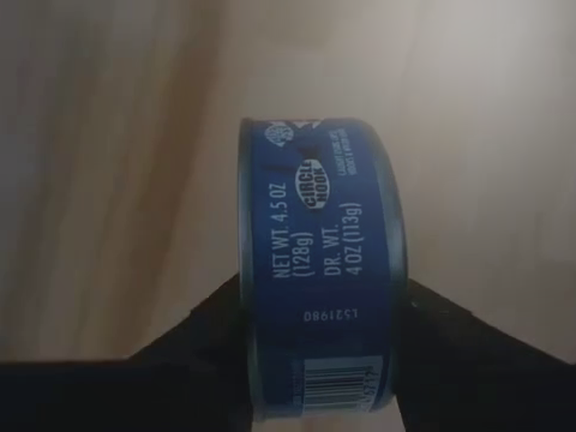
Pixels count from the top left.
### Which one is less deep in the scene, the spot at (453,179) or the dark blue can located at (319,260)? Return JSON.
{"value": "dark blue can located at (319,260)"}

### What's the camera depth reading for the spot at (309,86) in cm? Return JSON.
{"value_cm": 23}

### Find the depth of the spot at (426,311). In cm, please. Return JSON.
{"value_cm": 8}

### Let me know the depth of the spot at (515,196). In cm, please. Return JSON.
{"value_cm": 20}

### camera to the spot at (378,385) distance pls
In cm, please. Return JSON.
{"value_cm": 8}

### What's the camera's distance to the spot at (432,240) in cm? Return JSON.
{"value_cm": 21}

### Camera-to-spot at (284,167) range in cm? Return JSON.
{"value_cm": 8}

